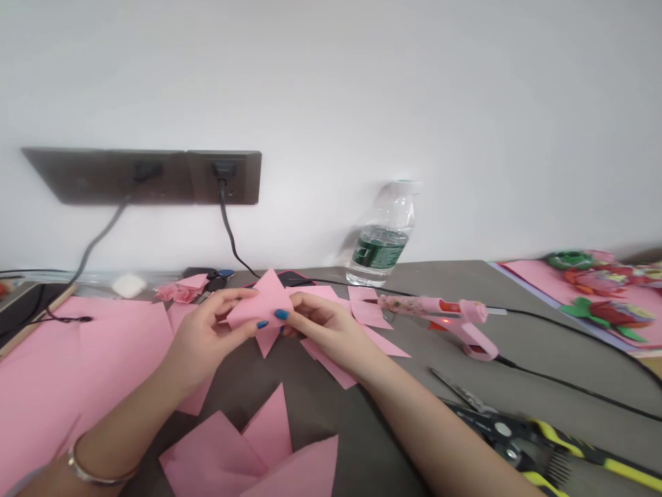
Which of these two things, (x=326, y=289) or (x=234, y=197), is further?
(x=326, y=289)

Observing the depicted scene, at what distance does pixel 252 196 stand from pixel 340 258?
244 mm

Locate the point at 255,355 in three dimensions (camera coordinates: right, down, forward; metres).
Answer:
(-0.086, 0.171, 0.242)

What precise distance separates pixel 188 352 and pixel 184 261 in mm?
243

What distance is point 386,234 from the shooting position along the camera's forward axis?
1.179ft

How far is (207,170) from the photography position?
218mm

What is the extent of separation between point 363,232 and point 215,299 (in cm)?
25.4

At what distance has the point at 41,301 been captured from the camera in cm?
23.2

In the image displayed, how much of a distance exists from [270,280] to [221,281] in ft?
0.441

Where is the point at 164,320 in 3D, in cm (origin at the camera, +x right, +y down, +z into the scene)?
(-21.6, 13.3, 23.4)

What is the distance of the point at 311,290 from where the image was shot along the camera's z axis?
0.359 m

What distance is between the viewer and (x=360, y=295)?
38.9 cm

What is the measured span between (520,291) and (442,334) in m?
0.223

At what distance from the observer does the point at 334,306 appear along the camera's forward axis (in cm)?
24.8

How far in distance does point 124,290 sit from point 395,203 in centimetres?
43.0

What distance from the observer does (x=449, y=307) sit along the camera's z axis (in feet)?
1.024

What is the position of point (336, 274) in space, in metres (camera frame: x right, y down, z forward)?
(0.007, 0.066, 0.442)

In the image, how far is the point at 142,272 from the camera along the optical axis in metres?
0.309

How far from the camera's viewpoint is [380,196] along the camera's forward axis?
1.120ft
